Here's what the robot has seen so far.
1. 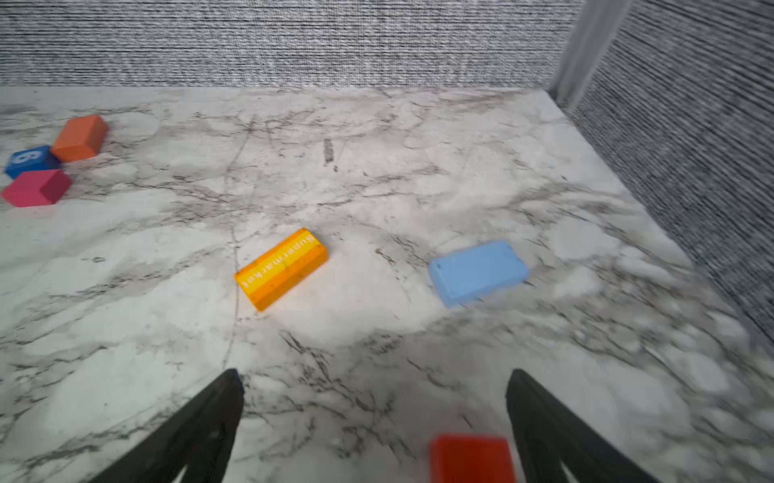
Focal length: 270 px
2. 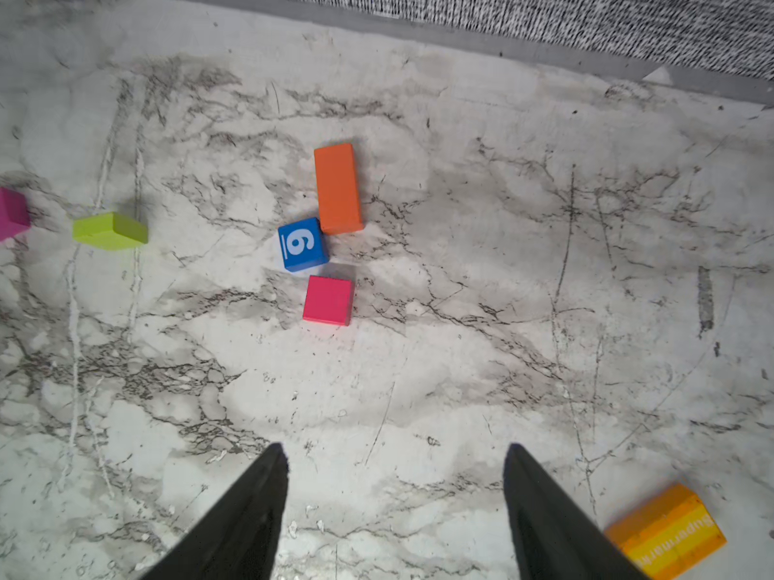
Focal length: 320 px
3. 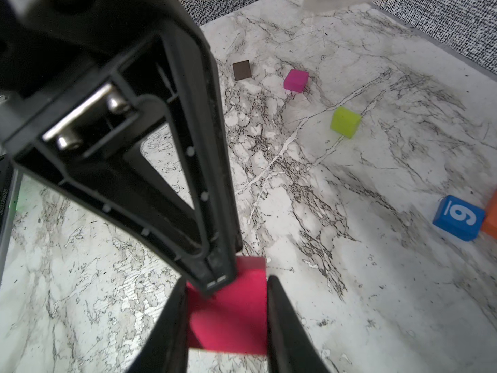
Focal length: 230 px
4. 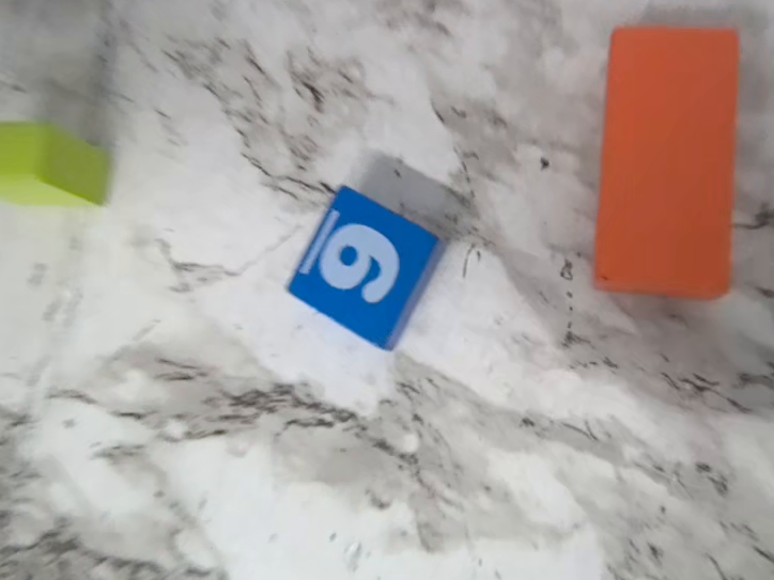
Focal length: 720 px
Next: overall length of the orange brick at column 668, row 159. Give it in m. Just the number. 0.062
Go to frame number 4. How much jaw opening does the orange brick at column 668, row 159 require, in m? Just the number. 0.030
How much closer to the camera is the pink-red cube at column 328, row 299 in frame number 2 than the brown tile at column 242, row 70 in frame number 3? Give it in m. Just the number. 0.178
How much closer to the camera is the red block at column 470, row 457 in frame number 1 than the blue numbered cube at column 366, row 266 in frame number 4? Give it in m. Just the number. 0.069
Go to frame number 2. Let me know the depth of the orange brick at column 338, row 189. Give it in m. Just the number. 0.238
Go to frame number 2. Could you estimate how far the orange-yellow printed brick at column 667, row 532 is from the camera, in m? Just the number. 0.188
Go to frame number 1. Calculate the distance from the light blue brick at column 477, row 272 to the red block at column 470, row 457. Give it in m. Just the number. 0.099
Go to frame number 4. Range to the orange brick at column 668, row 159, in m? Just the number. 0.169
